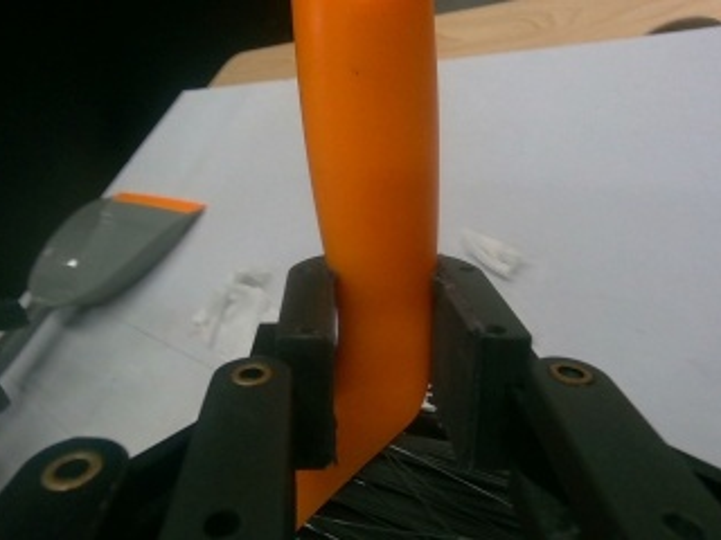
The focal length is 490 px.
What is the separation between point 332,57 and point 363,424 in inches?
2.80

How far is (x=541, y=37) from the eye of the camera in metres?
0.379

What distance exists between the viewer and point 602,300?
0.770ft

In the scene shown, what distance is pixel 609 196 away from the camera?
0.263 metres

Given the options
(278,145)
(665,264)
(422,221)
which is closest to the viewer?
(422,221)

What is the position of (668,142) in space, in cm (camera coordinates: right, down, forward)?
(16.2, -6.7, 26.5)

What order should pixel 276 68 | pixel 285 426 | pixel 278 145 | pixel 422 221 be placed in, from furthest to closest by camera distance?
pixel 276 68, pixel 278 145, pixel 422 221, pixel 285 426

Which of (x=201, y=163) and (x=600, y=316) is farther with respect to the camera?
(x=201, y=163)

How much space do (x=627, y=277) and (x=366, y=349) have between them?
7.34 inches

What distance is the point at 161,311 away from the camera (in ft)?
1.297

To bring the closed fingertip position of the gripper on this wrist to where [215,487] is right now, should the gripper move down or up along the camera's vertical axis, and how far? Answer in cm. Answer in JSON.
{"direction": "down", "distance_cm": 1.6}

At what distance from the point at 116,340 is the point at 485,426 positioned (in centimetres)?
39.7

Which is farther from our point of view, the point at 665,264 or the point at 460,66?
the point at 460,66

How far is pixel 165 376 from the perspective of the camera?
0.350 m

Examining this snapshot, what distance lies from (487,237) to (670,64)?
14.9 centimetres

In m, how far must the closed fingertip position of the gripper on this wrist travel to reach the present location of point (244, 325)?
0.242

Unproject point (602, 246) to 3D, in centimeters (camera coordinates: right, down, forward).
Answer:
(12.0, -1.2, 25.0)

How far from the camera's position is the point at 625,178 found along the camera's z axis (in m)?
0.265

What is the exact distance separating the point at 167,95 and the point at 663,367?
0.819 m

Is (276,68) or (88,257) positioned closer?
(88,257)

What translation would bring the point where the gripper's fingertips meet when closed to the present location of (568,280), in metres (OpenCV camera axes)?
(0.100, -0.001, 0.135)

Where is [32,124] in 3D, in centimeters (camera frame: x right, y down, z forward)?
(-45.7, -20.3, 65.7)

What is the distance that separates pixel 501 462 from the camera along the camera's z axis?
0.080 meters

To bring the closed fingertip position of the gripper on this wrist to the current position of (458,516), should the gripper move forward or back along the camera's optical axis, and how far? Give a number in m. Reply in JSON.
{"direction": "forward", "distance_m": 0.099}

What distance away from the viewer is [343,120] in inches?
3.31

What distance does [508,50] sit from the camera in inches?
15.29

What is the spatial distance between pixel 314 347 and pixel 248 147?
0.432 m
